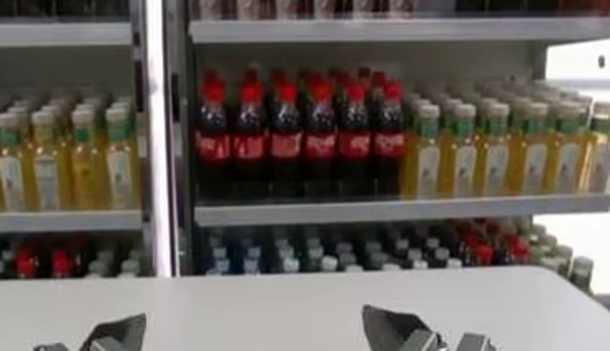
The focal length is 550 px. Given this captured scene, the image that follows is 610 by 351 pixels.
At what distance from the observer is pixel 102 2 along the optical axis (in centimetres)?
103.1

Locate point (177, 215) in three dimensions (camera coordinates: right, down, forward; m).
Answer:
(-0.244, 0.076, 1.025)

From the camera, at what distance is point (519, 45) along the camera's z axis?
59.26 inches

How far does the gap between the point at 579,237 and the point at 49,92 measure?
164.4 centimetres

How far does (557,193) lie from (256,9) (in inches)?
28.62

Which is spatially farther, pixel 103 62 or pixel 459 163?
pixel 103 62

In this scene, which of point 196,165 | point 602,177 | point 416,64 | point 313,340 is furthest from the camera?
point 416,64

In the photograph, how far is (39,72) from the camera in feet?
4.27

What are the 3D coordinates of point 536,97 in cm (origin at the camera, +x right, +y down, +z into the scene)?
(49.1, -16.6, 125.3)

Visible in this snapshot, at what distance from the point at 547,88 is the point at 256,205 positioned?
0.76m

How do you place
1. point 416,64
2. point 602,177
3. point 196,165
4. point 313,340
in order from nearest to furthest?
point 313,340 → point 196,165 → point 602,177 → point 416,64

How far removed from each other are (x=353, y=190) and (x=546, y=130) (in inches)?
16.17

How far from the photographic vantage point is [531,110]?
45.93 inches

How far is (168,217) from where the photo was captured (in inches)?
38.67

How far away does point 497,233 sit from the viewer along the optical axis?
4.344 ft

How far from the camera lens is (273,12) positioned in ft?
3.58

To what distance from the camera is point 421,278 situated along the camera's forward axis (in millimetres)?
643

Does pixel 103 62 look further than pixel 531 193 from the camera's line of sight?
Yes

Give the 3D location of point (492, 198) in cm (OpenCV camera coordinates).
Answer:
(38.1, 5.0, 117.8)

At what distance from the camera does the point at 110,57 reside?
132.8 centimetres

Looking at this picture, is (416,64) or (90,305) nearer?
(90,305)

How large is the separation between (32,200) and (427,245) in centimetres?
87.3

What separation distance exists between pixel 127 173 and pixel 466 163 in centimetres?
68.3
